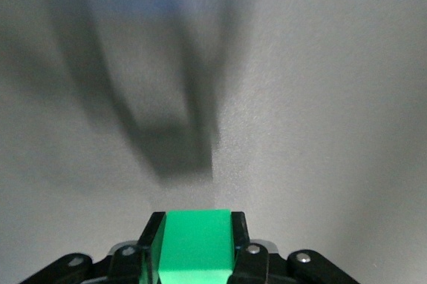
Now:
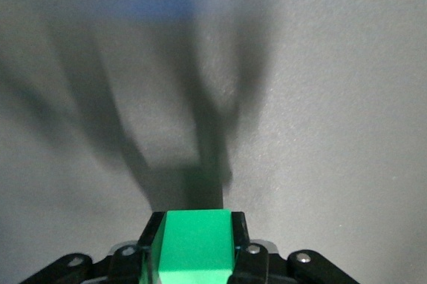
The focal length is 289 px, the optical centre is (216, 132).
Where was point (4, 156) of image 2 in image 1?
[29, 236]
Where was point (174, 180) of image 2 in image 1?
hidden
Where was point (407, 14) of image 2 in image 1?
[295, 159]
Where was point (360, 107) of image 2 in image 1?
[274, 203]
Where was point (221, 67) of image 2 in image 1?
[179, 187]
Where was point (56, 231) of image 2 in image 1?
hidden
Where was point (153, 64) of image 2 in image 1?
[134, 187]
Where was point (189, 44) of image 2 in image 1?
[158, 177]
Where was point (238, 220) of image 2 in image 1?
on the gripper
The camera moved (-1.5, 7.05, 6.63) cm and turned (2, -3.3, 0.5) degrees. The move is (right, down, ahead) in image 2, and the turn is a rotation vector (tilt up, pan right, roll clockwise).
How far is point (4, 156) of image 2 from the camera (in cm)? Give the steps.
Match in image 1: (29, 236)
Lens distortion: small
Corrected for the turn = (29, 236) rotated by (-2, 3.3, -0.5) degrees = (50, 245)
Parallax in y = 245 - 156 = 89 px
Pixels from centre = 245 - 132 = 113 px
Depth = (focal length × move down - pixels from centre × move ahead) / parallax = (289 × 7.05 - 113 × 6.63) / 89 = (2037.45 - 749.19) / 89 = 1288.26 / 89 = 14.5 cm
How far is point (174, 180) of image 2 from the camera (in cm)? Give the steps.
Match in image 1: hidden, so can't triangulate
Estimated depth ≈ 15.9 cm
